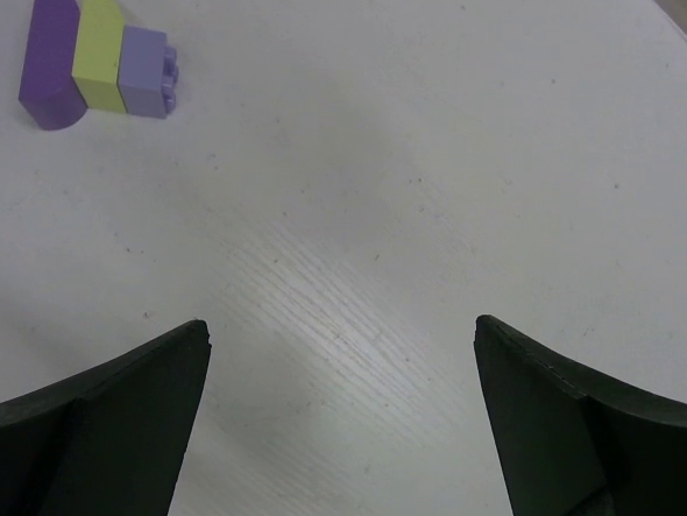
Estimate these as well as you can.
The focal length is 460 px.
The point at column 285, row 129 to the point at column 162, row 317, how far, in m?
0.126
How far from the camera would you say the point at column 639, row 125 is, in m?
0.359
Camera-to-point at column 162, row 317 range, in m?
0.238
Depth to the point at column 200, row 252, please. (in m)
0.249
